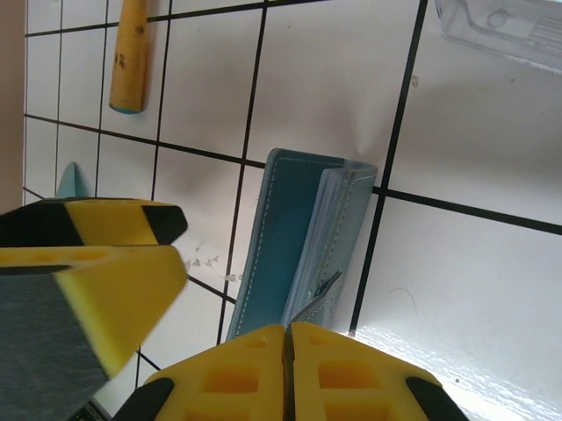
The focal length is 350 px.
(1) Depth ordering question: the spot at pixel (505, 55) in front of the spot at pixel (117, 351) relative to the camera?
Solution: No
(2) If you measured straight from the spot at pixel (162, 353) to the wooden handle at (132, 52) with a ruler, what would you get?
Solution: Approximately 257 mm.
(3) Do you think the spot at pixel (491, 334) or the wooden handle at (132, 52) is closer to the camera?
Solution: The spot at pixel (491, 334) is nearer.
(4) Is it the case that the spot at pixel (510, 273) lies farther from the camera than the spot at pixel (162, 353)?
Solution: No
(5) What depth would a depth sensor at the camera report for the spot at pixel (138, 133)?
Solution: The depth is 309 mm.
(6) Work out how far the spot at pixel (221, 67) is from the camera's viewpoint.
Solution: 243 mm from the camera.
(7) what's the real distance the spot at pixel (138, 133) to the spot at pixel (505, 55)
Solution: It comes to 276 mm.
